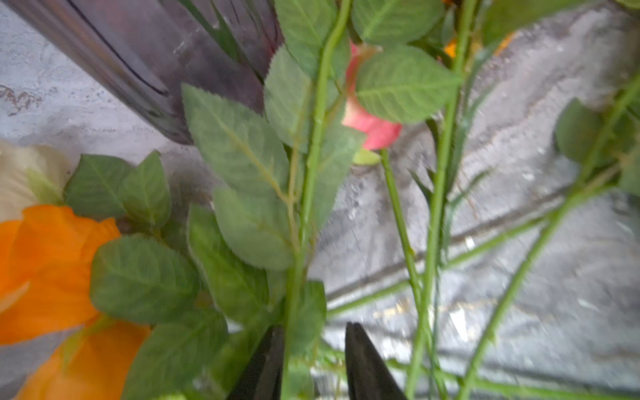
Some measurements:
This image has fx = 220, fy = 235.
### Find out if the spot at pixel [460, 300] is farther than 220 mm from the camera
No.

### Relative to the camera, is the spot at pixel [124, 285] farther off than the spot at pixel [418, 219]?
No.

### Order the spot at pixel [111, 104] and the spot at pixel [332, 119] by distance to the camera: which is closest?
The spot at pixel [332, 119].

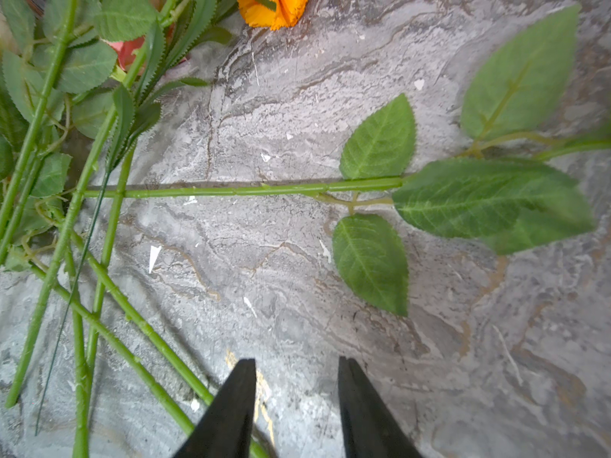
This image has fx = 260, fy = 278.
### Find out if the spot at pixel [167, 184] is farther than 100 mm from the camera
Yes.

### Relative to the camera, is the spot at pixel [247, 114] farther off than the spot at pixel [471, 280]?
Yes.

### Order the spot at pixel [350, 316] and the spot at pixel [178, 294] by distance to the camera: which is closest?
The spot at pixel [350, 316].

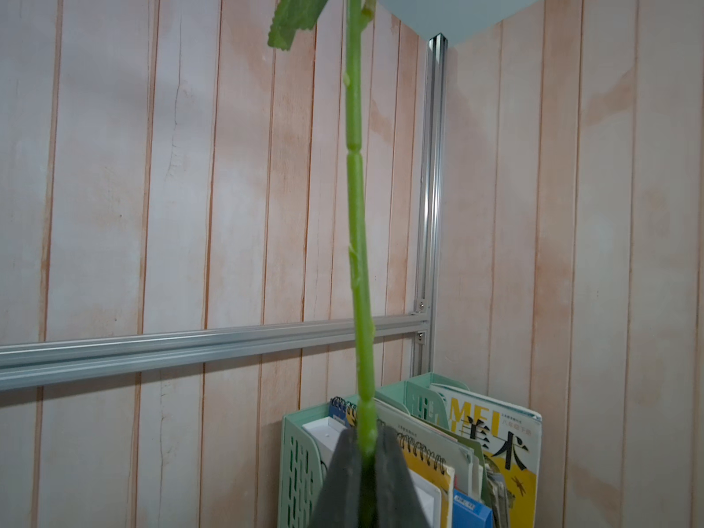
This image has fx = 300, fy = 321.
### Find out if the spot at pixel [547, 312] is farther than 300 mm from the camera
Yes.

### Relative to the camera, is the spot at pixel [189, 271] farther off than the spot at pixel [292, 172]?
No.

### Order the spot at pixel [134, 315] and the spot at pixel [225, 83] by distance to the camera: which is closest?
The spot at pixel [134, 315].

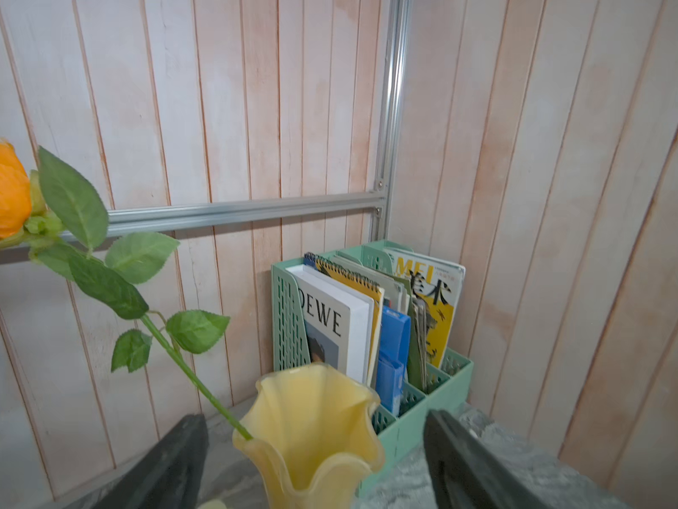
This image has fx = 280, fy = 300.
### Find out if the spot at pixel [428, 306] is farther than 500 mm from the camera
Yes.

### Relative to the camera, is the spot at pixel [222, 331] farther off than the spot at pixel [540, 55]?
No.

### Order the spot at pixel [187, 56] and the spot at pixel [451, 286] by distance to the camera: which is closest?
The spot at pixel [187, 56].

